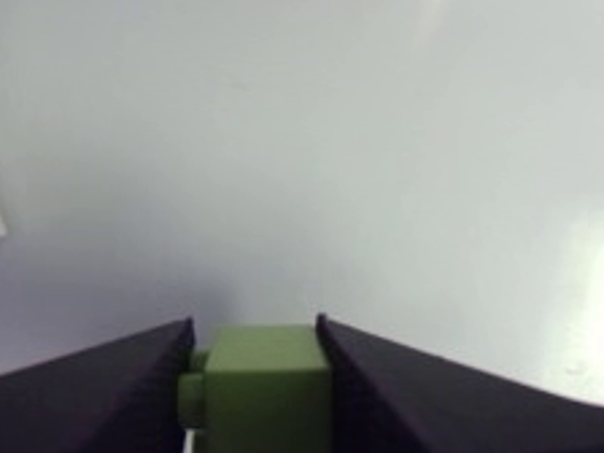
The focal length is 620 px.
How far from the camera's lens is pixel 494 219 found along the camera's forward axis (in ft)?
0.484

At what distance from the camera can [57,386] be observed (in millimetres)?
64

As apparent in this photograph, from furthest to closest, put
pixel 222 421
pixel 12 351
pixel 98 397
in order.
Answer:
pixel 12 351
pixel 222 421
pixel 98 397

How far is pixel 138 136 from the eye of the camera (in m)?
0.144

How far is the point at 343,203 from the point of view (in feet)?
0.480

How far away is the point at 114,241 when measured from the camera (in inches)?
5.67

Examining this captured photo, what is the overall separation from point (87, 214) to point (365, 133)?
0.071 meters

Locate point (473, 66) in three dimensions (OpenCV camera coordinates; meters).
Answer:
(0.044, -0.040, 0.148)

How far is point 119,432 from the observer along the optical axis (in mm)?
59

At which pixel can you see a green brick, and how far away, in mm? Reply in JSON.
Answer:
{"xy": [262, 427], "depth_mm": 88}

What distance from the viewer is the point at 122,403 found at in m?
0.062

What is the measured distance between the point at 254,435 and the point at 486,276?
0.081m

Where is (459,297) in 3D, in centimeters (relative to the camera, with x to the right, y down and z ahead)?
(3.9, 1.8, 14.7)

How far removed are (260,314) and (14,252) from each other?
64mm

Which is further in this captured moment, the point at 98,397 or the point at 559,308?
the point at 559,308

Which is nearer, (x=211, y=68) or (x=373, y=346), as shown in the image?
(x=373, y=346)

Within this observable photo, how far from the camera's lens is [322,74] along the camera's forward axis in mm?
146
